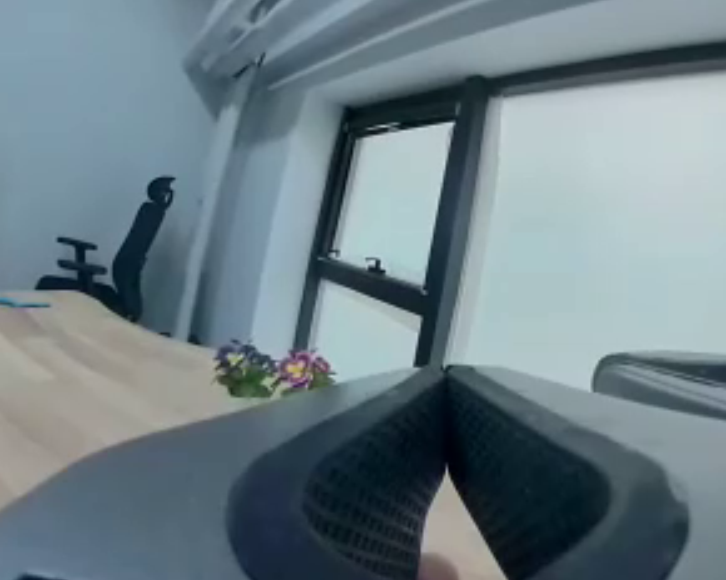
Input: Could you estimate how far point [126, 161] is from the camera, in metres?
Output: 2.289 m
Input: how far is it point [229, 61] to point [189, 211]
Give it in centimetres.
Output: 109.2 cm
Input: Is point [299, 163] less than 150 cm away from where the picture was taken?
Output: No
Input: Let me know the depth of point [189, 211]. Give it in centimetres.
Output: 262.2 cm
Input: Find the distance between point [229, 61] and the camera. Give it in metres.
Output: 2.029 m
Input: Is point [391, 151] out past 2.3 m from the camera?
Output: No
